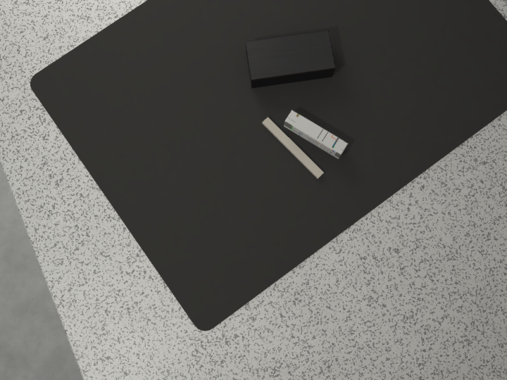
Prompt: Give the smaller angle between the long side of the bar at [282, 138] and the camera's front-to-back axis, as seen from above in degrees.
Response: around 44 deg

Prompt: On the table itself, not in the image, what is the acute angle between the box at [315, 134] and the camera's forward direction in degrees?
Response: around 58 deg

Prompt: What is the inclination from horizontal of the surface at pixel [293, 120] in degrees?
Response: around 1 deg

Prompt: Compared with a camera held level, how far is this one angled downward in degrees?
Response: around 81 deg

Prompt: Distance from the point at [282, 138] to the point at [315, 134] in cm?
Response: around 4cm

